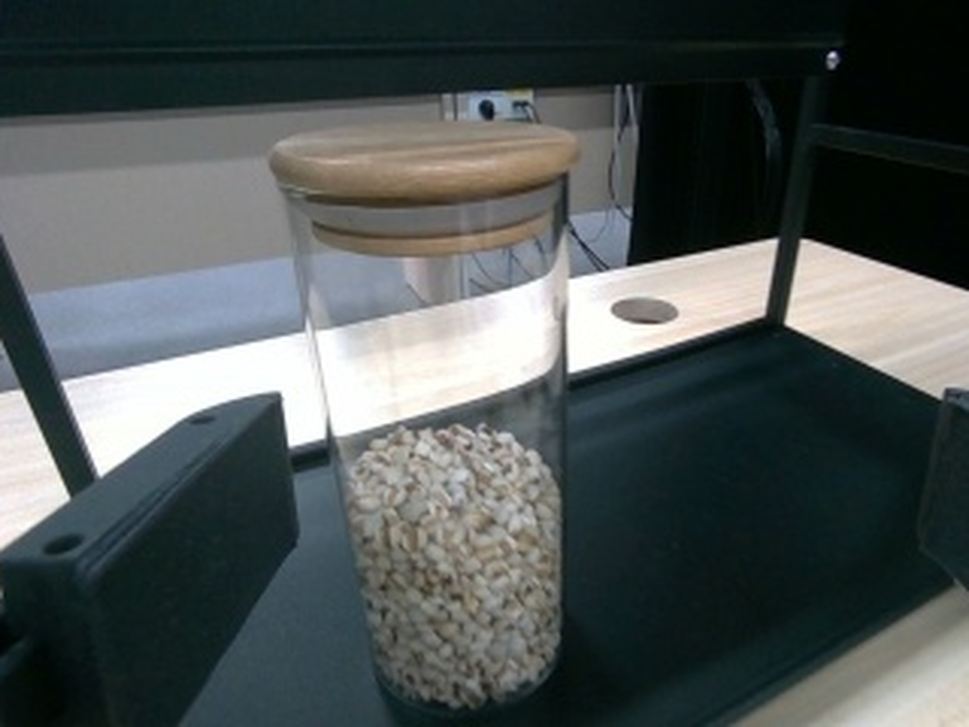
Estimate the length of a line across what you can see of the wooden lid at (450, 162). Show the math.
Real size ≈ 6.3 cm
Edges: (274, 171), (576, 156)
Apparent size = √((576 − 274)² + (171 − 156)²) = 302 px
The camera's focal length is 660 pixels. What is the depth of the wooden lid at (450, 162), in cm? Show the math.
Depth = focal length × real size / apparent size = 660 × 6.3 / 302 = 13.8 cm
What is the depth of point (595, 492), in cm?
29.5
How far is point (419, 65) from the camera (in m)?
0.258
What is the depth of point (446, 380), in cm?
14.9
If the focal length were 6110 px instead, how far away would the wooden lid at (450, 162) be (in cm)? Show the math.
Depth = focal length × real size / apparent size = 6110 × 6.3 / 302 = 127.5 cm
